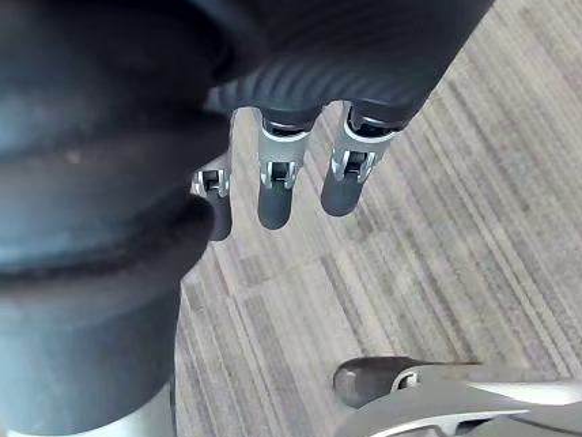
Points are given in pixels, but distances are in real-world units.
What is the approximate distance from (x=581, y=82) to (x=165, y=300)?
2.187ft

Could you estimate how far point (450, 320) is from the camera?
0.537 meters

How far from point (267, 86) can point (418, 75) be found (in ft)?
0.112

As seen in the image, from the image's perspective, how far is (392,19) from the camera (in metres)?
0.074

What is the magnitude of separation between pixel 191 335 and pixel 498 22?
60.0cm

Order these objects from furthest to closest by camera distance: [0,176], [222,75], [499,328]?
1. [499,328]
2. [222,75]
3. [0,176]

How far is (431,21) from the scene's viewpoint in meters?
0.079

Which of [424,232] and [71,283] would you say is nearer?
[71,283]

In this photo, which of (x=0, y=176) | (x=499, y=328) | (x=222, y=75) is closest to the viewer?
(x=0, y=176)

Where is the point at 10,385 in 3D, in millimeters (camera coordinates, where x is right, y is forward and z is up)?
(-39, 51, -23)

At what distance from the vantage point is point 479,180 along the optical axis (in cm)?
56.9

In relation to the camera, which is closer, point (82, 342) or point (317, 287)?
point (82, 342)

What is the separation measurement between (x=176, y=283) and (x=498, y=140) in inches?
23.46

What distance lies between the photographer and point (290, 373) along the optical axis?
0.546 m

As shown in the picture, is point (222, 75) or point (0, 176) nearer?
point (0, 176)

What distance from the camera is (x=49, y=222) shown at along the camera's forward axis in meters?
0.046

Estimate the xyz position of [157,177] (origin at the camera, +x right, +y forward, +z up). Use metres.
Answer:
(-0.018, 0.053, 0.006)

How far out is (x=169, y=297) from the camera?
64mm

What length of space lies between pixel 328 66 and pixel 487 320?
1.729ft

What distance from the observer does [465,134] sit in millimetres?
587

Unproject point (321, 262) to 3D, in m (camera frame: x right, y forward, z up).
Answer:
(0.041, 0.575, -0.061)

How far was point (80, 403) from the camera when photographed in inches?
2.15

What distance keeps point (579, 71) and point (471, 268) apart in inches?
11.20
